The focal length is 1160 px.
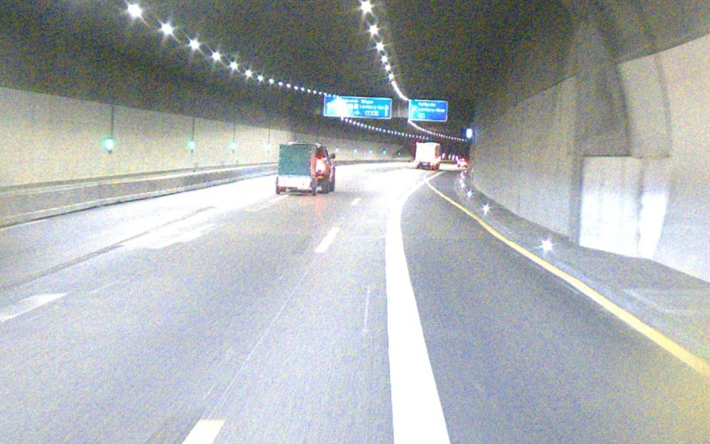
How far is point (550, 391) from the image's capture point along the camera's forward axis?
7627mm

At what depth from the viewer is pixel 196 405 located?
7153mm

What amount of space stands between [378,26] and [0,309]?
73.7 ft

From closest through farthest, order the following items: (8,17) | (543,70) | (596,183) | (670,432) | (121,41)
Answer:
(670,432)
(596,183)
(543,70)
(8,17)
(121,41)

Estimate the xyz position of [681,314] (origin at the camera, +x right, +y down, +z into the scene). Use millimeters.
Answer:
(3088, 834, 10875)

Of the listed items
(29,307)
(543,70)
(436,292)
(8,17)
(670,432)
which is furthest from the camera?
(8,17)

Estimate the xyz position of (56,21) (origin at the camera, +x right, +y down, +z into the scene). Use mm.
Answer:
(-9390, -6037, 36836)

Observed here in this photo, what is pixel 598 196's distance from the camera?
1931 cm

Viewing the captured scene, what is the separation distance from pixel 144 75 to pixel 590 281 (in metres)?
45.0

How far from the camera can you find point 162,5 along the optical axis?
31320 millimetres

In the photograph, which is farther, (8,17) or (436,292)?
(8,17)

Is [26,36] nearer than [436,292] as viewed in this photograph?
No

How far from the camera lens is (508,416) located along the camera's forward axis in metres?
6.81

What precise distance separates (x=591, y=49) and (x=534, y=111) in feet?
27.5

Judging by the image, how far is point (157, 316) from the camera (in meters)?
10.9

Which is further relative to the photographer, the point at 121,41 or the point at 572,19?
the point at 121,41

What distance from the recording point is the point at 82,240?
19.8 metres

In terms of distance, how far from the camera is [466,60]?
144 feet

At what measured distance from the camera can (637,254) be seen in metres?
17.7

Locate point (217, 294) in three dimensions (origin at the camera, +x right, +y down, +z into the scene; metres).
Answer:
(-1.46, 0.74, 12.59)

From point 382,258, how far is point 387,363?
8740 millimetres

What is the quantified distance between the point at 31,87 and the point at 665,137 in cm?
2687

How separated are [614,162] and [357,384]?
38.7 ft
